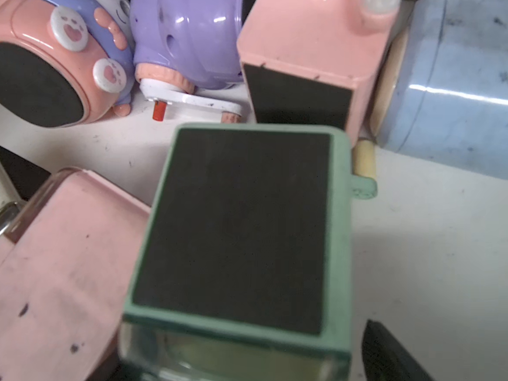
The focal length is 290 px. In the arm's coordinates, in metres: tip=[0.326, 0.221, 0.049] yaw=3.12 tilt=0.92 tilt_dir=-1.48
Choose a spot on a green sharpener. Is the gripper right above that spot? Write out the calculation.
Green sharpener: at (240, 237)
Going straight down, the gripper lands at: (260, 337)
Error right in the picture ≈ 0.002 m
Error up in the picture ≈ 0.021 m
Picture right, in the arm's axes = (cos(yaw), sin(yaw)) = (cos(3.12), sin(3.12)) = (-1.000, 0.022)
Picture up, in the arm's axes = (-sin(yaw), cos(yaw)) = (-0.022, -1.000)
Move = error right × picture right + error up × picture up = 0.002 × (-1.000, 0.022) + 0.021 × (-0.022, -1.000) = (-0.002, -0.021) m
Goal = tip + move = (0.326, 0.221) + (-0.002, -0.021) = (0.324, 0.200) m
Length of the move = √((-0.002)² + (-0.021)²) = 0.021 m
Lined up (within 0.02 m)? 0.021 ≥ 0.02, so no
